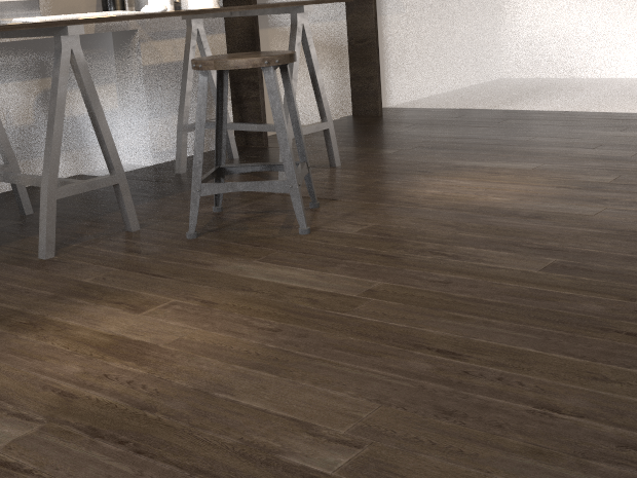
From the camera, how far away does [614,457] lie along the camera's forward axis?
1.34m

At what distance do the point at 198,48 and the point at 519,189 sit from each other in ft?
5.01

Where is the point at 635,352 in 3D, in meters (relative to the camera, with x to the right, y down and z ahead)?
(0.58, 0.21, 1.69)

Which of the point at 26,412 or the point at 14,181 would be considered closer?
the point at 26,412

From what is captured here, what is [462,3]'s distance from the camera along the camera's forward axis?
5957mm

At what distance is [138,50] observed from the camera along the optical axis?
386 centimetres

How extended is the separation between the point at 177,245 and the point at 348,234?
498mm

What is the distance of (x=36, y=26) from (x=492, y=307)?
143 centimetres

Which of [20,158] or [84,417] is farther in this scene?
[20,158]

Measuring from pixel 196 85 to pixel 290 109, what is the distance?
1.37 metres

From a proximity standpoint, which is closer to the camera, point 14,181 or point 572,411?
point 572,411

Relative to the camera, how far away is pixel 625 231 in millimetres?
2445

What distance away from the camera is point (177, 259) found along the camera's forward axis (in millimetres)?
2499

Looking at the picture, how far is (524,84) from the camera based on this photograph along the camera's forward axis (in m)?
5.99

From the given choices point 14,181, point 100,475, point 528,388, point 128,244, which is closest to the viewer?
point 100,475

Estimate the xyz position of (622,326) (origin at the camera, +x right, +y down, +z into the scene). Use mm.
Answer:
(597, 171, 1809)

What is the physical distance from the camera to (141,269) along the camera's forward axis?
7.95 feet

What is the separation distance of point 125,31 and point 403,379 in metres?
2.69

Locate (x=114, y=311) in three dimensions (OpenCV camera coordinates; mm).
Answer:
(-468, 166, 2108)

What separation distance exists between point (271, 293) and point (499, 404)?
772 mm

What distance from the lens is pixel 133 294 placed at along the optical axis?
2.22m

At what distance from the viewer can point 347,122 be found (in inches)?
189

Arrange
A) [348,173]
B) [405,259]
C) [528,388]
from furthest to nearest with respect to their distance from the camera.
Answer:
[348,173] → [405,259] → [528,388]
